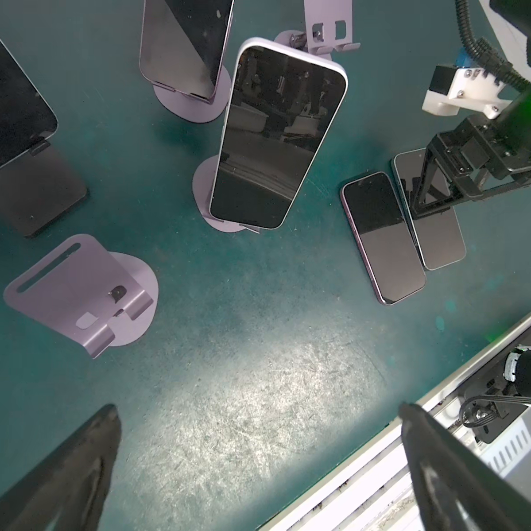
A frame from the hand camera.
Query: Drawing a vertical divider line midway between the dark phone located at (369, 195) and the pale-edged phone located at (289, 87), which side of it is the dark phone located at (369, 195) on, left or right?
Result: right
Query: If the picture loses rows of pixels from its bottom, does the pale-edged phone located at (289, 87) outlast the dark phone located at (369, 195)?
Result: yes
Query: If the dark phone located at (369, 195) slides right in the image, does the sideways gap between it and the pale-edged phone located at (289, 87) get smaller?
Result: no
Query: If both were identical tools, which would look smaller to this wrist camera, the pale-edged phone located at (289, 87) or the dark phone located at (369, 195)?
Result: the dark phone
Query: If you rotated this photo by 180 degrees, would the pale-edged phone located at (289, 87) be the lower of the two, compared with the dark phone located at (369, 195)?
Result: yes
